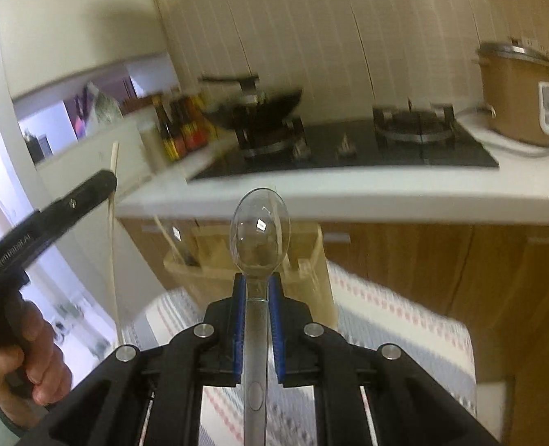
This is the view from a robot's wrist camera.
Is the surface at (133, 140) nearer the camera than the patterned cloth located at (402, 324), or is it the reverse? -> The patterned cloth located at (402, 324).
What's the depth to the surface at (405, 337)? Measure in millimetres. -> 256 millimetres.
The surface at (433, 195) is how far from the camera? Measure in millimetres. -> 316 millimetres.
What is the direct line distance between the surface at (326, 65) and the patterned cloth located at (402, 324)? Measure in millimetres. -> 840 millimetres.
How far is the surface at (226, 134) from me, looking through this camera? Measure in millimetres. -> 1063 millimetres.
